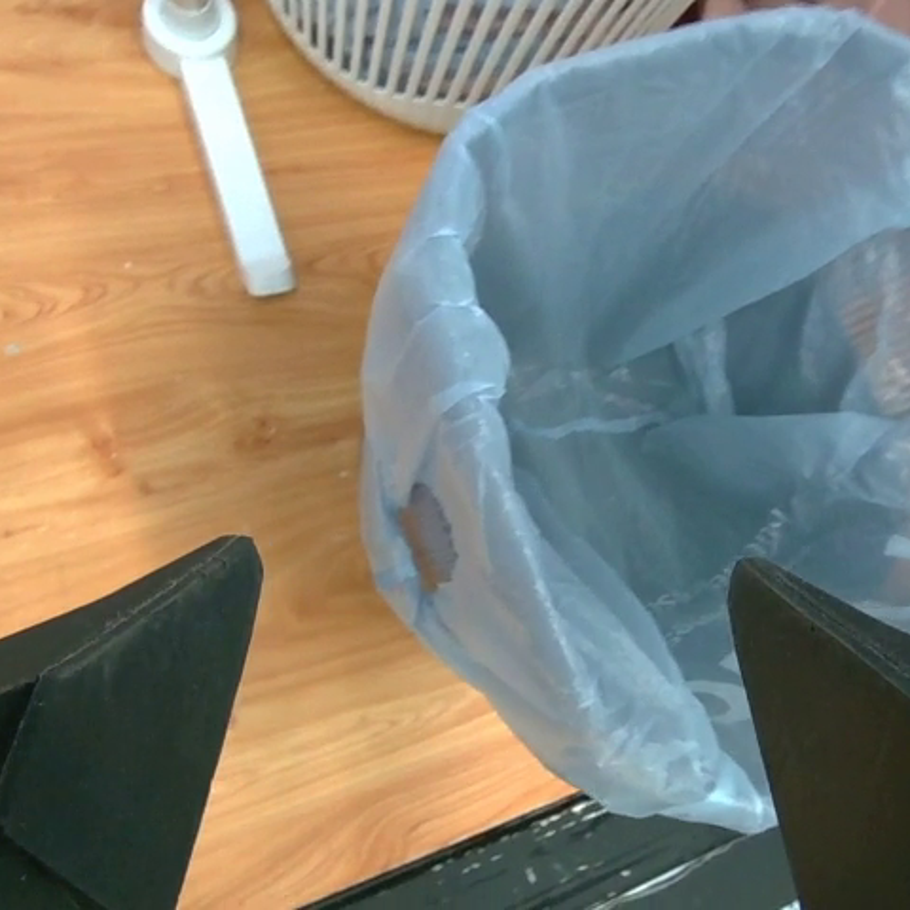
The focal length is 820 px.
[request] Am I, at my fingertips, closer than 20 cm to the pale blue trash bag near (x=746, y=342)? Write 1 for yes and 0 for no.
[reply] 0
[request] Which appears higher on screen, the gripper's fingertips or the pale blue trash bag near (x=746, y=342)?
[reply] the pale blue trash bag near (x=746, y=342)
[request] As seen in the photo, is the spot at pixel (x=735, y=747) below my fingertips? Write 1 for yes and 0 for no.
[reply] 1
